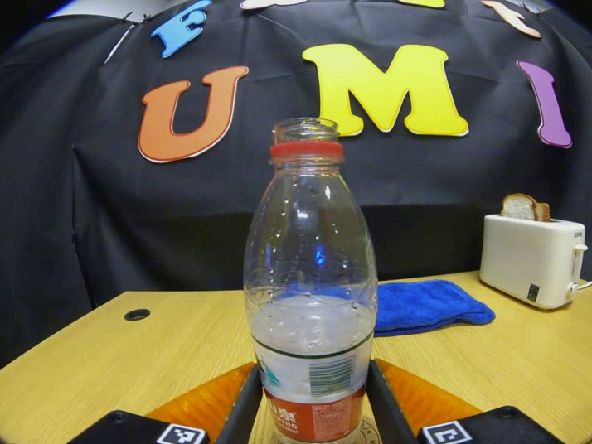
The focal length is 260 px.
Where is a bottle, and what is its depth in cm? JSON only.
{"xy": [309, 275], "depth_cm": 9.7}
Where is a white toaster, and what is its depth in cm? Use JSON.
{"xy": [531, 248], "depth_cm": 30.9}
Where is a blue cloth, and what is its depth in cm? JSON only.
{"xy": [424, 306], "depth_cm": 34.5}
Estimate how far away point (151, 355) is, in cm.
27.3
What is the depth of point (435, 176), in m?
0.434
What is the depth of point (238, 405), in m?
0.097
